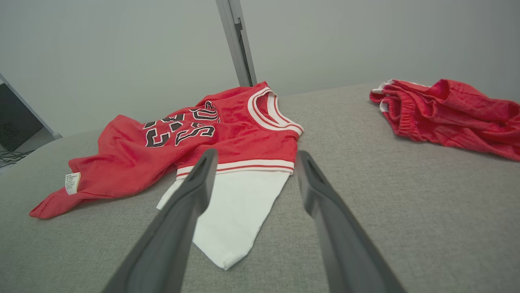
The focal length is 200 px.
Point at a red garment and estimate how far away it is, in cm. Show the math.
Position in the image: (445, 114)
Endpoints: (441, 144), (453, 81)
Size in pixels = sqrt((453 - 441)**2 + (144 - 81)**2) = 64 px
Actual size ~ 7.5 cm
Distance = focal length * actual size / size in pixels = 200 * 7.5 / 64 = 23.4 cm
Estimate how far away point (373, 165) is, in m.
0.23
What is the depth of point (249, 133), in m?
0.32
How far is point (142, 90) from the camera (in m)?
0.75
